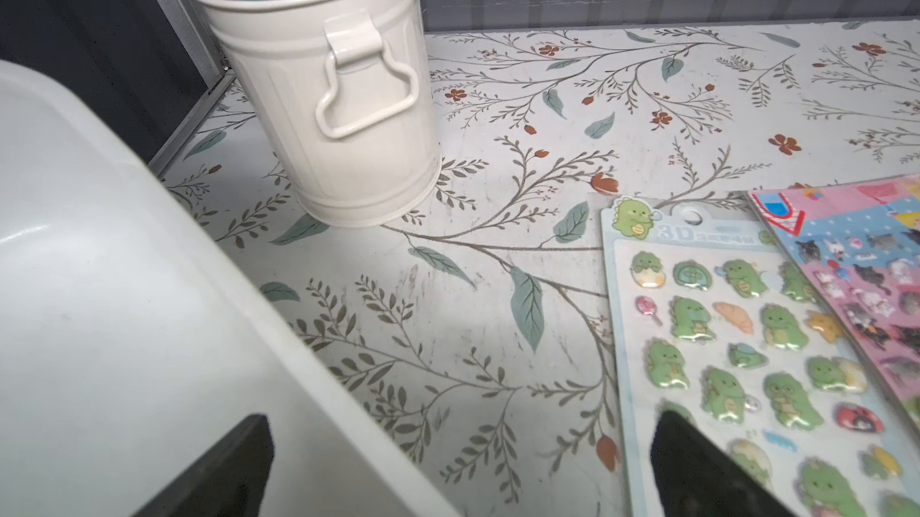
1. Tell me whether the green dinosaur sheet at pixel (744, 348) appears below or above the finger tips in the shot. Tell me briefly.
The green dinosaur sheet at pixel (744, 348) appears above the finger tips in the shot.
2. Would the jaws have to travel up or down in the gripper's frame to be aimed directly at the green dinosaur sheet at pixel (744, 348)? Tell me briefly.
It's down.
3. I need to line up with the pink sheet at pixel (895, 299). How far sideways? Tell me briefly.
That's 19.1 centimeters to the right.
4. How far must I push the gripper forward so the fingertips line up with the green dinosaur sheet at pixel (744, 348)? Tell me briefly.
Roughly 5.8 centimeters.
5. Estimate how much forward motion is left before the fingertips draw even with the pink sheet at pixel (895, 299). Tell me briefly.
About 7.3 centimeters along the axis.
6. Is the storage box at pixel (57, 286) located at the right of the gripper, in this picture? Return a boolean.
False
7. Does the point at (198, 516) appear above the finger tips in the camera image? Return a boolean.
False.
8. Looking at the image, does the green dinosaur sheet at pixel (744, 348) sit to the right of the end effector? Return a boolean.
True
